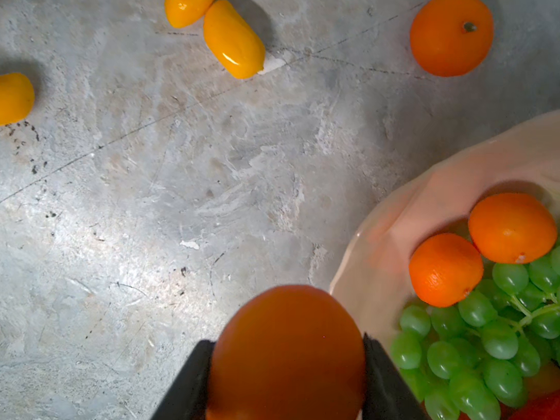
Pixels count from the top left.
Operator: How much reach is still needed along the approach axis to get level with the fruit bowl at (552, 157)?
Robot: 10.0 cm.
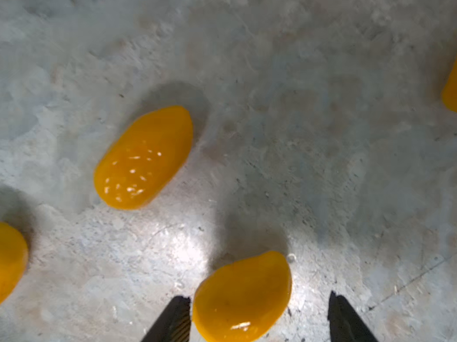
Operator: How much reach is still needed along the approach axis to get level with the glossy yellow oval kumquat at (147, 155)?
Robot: 1.8 cm.
